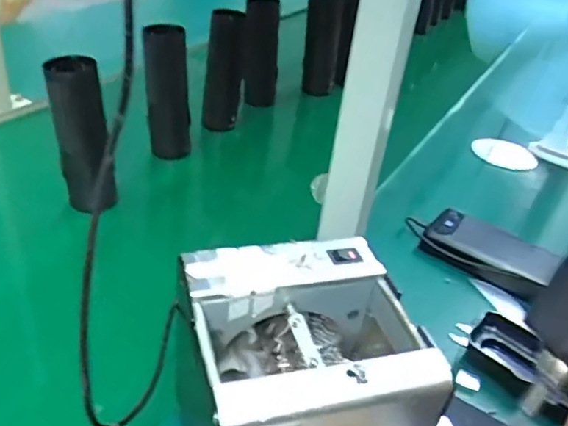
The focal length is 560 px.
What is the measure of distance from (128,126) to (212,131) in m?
0.149

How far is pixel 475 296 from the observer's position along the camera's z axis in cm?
58.3

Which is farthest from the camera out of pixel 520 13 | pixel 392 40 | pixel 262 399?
pixel 520 13

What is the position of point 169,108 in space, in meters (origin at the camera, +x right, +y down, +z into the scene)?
(-0.156, -0.142, 0.756)

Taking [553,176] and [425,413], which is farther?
[553,176]

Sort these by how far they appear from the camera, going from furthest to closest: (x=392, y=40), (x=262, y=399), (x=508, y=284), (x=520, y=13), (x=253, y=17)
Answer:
1. (x=520, y=13)
2. (x=253, y=17)
3. (x=508, y=284)
4. (x=392, y=40)
5. (x=262, y=399)

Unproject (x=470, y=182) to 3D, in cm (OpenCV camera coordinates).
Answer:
(28.1, -4.6, 85.5)

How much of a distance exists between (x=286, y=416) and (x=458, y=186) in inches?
26.22

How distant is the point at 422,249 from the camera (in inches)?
24.83

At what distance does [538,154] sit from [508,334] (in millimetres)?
506

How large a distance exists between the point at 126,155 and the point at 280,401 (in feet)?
1.815

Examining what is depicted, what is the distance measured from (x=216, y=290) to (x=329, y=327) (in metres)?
0.096

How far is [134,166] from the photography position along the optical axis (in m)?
0.758

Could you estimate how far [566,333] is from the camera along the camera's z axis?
0.158m

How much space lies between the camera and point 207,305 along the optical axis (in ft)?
1.048

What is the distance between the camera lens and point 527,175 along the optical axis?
0.848m

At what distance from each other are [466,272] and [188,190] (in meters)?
0.435

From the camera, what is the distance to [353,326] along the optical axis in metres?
0.367

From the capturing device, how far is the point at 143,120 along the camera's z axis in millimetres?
762

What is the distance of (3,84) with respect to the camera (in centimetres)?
79.8

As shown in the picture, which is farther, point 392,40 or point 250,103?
point 250,103

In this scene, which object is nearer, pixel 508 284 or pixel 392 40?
pixel 392 40

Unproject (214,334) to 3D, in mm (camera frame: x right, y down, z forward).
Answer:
(-42, 74, 339)
